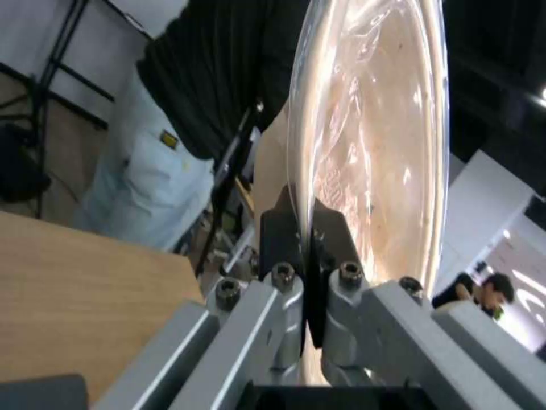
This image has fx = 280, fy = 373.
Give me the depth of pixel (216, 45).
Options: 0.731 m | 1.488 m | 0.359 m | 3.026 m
0.731 m
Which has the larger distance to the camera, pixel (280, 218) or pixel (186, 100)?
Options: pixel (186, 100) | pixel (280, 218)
pixel (186, 100)
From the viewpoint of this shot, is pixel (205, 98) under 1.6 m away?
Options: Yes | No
Yes
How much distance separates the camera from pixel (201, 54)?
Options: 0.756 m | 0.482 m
0.756 m
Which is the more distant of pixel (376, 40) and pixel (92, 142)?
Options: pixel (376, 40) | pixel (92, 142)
pixel (92, 142)
